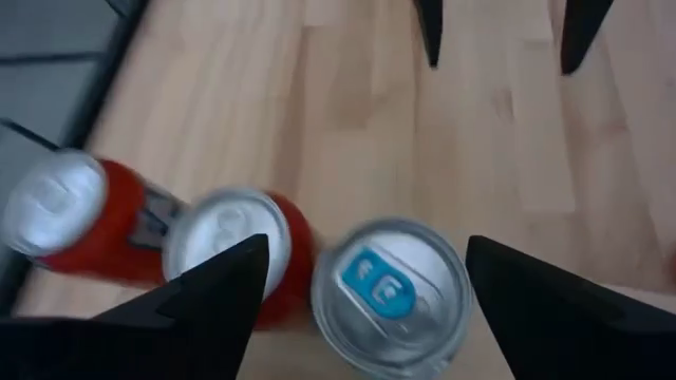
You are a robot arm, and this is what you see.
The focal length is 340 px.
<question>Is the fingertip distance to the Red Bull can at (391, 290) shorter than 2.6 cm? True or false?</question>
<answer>True.</answer>
